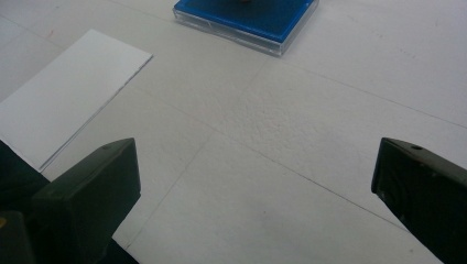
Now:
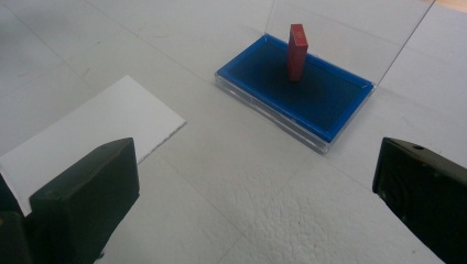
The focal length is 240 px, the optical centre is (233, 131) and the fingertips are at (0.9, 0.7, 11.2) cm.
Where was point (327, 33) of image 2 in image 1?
out of view
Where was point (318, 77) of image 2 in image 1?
out of view
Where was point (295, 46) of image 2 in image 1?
out of view
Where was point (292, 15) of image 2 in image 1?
out of view
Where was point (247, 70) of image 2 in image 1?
[203, 0]
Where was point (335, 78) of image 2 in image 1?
out of view
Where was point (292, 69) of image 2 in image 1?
out of view
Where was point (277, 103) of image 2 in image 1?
[232, 21]
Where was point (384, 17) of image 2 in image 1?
out of view
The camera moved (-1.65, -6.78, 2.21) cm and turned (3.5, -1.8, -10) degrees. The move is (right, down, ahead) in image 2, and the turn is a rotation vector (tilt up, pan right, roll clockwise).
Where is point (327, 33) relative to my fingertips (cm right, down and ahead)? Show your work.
Match in image 1: out of view, so can't triangulate
Estimated depth: about 27.8 cm
Right of the camera: about 11.0 cm
Down from the camera: about -11.5 cm
Offset = (right, down, depth) - fingertips = (11.0, -11.5, 27.8) - (0.9, 0.7, 11.2) = (10.1, -12.2, 16.6) cm
Would the fingertips close on that exact spot? no
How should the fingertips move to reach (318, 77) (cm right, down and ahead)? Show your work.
Match in image 1: out of view, so can't triangulate
Estimated depth: about 24.0 cm
Right of the camera = (x - centre x) * depth / focal length = (318 - 233) * 24.0 / 240 = 8.5 cm
Down from the camera = (y - centre y) * depth / focal length = (77 - 131) * 24.0 / 240 = -5.4 cm
Offset = (right, down, depth) - fingertips = (8.5, -5.4, 24.0) - (0.9, 0.7, 11.2) = (7.6, -6.1, 12.8) cm
Would the fingertips close on that exact spot? no
